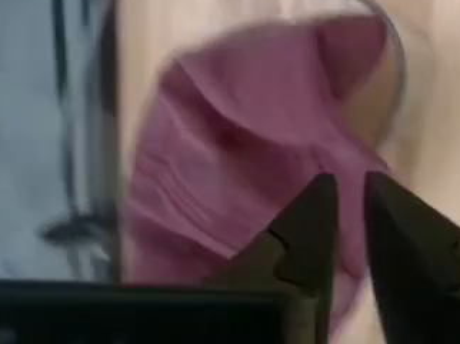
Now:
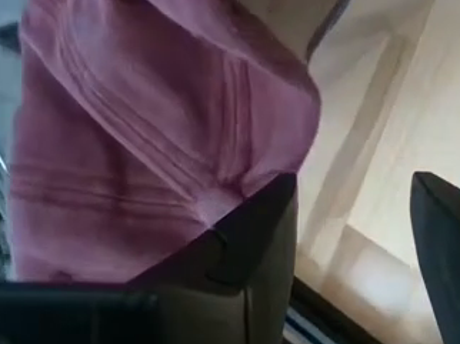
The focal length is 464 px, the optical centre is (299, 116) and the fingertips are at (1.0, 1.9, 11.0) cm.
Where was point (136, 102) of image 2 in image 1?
[252, 218]
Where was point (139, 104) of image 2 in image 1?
[254, 219]
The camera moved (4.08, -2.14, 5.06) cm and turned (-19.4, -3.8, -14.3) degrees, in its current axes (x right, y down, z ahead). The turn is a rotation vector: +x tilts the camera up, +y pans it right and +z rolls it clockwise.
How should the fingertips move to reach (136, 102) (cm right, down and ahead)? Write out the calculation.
In image 1: (252, 218)
Lens distortion: small
With the camera's turn undone = (252, 218) rotated by (19.4, 3.8, 14.3) degrees = (279, 50)
Parallax in x = 279 - 136 = 143 px
Pixels from centre = 279 - 299 = -20 px
Depth = (focal length · move right - pixels from centre · move ahead) / parallax = (464 · 4.08 - (-20) · 5.06) / 143 = (1893.12 - (-101.2)) / 143 = 1994.32 / 143 = 13.9 cm
Right of the camera = (x - centre x) · depth / focal length = (136 - 299) · 13.9 / 464 = -4.9 cm
Down from the camera = (y - centre y) · depth / focal length = (102 - 116) · 13.9 / 464 = -0.4 cm
Offset = (right, down, depth) - fingertips = (-4.9, -0.4, 13.9) - (1.0, 1.9, 11.0) = (-5.9, -2.3, 2.9) cm
Would the fingertips close on that exact spot? no
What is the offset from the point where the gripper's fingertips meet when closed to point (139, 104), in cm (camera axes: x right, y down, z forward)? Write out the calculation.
In image 1: (254, 219)
Lens distortion: small
With the camera's turn undone = (254, 219) rotated by (19.4, 3.8, 14.3) degrees = (281, 51)
Parallax in x = 281 - 139 = 142 px
Pixels from centre = 281 - 299 = -18 px
Depth = (focal length · move right - pixels from centre · move ahead) / parallax = (464 · 4.08 - (-18) · 5.06) / 142 = (1893.12 - (-91.08)) / 142 = 1984.2 / 142 = 14.0 cm
Right of the camera = (x - centre x) · depth / focal length = (139 - 299) · 14.0 / 464 = -4.8 cm
Down from the camera = (y - centre y) · depth / focal length = (104 - 116) · 14.0 / 464 = -0.4 cm
Offset = (right, down, depth) - fingertips = (-4.8, -0.4, 14.0) - (1.0, 1.9, 11.0) = (-5.8, -2.3, 3.0) cm
Would the fingertips close on that exact spot? no
